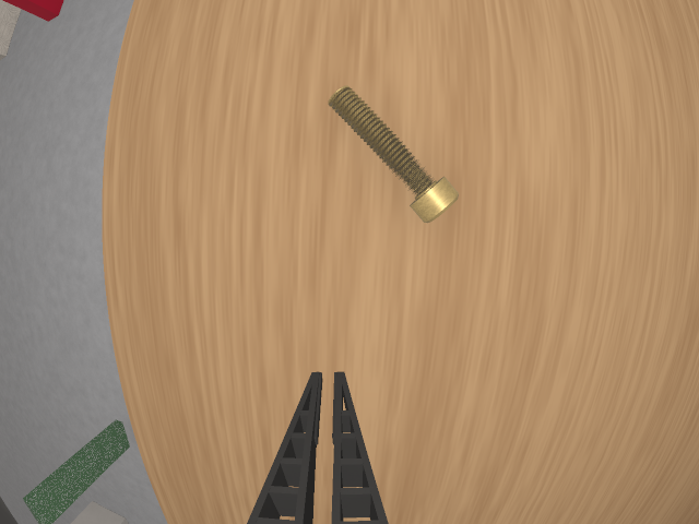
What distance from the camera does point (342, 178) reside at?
0.23 metres

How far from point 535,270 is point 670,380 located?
244 mm

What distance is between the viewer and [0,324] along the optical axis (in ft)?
3.94

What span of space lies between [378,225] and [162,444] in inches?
12.73

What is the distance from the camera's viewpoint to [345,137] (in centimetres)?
23.0

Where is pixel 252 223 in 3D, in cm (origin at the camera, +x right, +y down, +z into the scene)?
(-7.3, -2.9, 24.5)

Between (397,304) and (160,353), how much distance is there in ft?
0.72

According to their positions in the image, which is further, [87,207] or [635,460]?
[87,207]

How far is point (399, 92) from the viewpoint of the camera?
222 millimetres

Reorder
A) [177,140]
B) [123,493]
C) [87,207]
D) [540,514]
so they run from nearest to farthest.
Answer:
[177,140]
[540,514]
[87,207]
[123,493]

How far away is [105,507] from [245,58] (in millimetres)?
2538

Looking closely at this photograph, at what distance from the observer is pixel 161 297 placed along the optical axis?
0.26m

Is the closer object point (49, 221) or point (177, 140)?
point (177, 140)

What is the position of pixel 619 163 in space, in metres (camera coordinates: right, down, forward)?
(0.230, -0.084, 0.211)

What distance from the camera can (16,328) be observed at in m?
1.18

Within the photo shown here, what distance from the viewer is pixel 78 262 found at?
41.88 inches

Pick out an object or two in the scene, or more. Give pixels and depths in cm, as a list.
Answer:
- bolt (394, 155): 20.7 cm

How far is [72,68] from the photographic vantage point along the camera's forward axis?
949 mm
